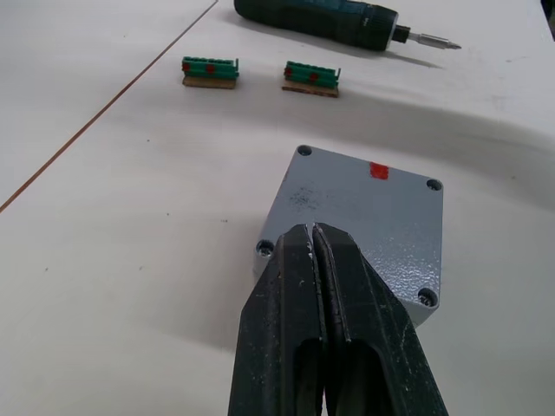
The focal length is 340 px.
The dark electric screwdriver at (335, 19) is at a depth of 325 mm.
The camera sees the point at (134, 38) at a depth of 328 mm.
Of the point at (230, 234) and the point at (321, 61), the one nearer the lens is the point at (230, 234).
